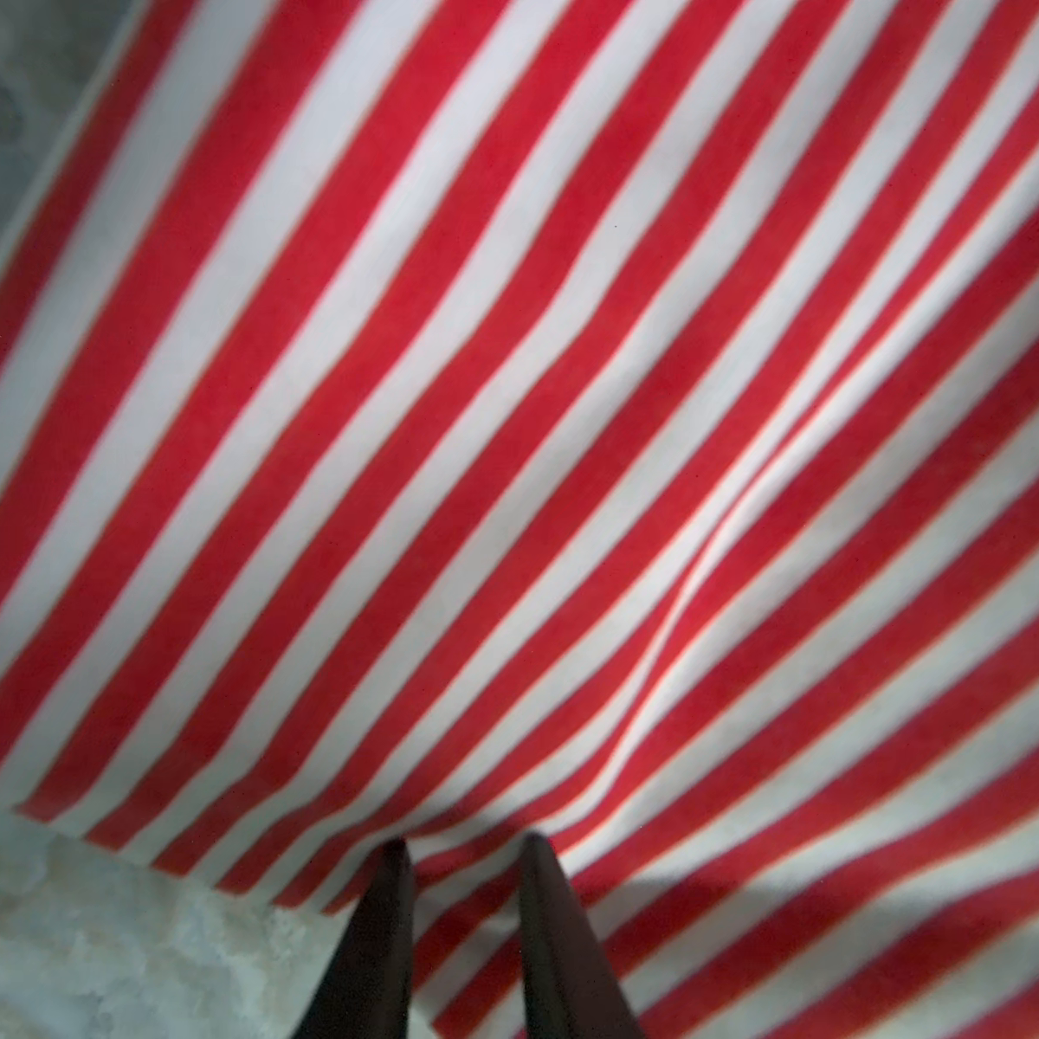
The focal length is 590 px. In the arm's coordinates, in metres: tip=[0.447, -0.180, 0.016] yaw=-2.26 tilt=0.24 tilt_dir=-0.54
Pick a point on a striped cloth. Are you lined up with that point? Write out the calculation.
Striped cloth: pixel (608, 423)
Spot straight below the gripper: (451, 869)
Gap right in the picture ~ 0.020 m
Gap up in the picture ~ 0.067 m
Picture right, in the arm's axes = (cos(yaw), sin(yaw)) = (cos(-2.26), sin(-2.26)) = (-0.636, -0.772)
Picture up, in the arm's axes = (-sin(yaw), cos(yaw)) = (0.772, -0.636)
Move = gap right * picture right + gap up * picture up = 0.020 * (-0.636, -0.772) + 0.067 * (0.772, -0.636) = (0.039, -0.058) m
Goal = tip + move = (0.447, -0.180) + (0.039, -0.058) = (0.486, -0.238) m
Distance to move = sqrt(0.039**2 + (-0.058)**2) = 0.070 m
Lined up (within 0.02 m)? 0.070 >= 0.02, so no
